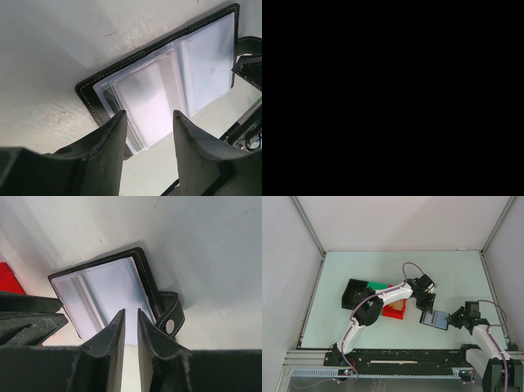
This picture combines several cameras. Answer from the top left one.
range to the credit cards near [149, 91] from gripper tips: 23 millimeters
